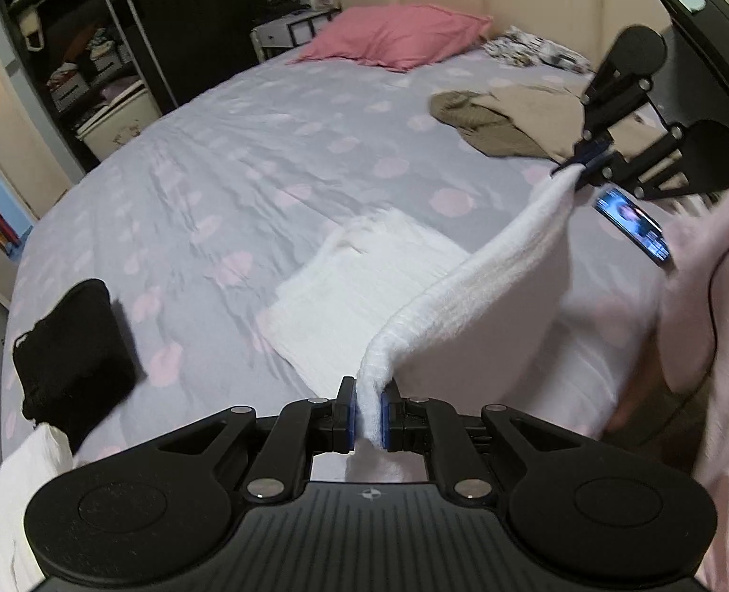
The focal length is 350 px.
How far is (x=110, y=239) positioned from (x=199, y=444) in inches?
33.50

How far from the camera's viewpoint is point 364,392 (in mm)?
127

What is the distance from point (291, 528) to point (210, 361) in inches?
16.53

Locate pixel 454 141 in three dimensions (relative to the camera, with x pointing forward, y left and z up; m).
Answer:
(0.622, -0.172, 0.299)

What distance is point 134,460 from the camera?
0.06m

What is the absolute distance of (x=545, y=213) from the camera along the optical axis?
177 millimetres

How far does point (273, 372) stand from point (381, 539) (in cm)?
37.0

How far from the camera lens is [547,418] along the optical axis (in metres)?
0.31

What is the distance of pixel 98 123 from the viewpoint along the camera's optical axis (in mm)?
1650

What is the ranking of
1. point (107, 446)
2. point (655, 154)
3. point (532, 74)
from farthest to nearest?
point (532, 74) → point (107, 446) → point (655, 154)

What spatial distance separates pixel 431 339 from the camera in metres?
0.15

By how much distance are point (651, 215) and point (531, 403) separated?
40.4 cm

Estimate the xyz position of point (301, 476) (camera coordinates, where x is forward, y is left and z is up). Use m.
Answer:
(0.066, 0.013, -0.038)

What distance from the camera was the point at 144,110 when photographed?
5.938 ft

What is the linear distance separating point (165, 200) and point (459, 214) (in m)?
0.65

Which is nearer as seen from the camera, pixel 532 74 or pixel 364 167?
pixel 364 167

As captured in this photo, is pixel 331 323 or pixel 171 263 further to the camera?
pixel 171 263

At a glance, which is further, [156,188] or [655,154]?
[156,188]

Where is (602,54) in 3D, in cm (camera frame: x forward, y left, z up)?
(73.7, -75.5, 77.9)

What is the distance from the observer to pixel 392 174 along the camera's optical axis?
23.06 inches

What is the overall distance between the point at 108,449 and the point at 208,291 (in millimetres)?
287

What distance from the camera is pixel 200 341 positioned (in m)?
0.45

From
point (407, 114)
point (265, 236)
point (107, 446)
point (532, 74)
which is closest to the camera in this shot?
point (107, 446)
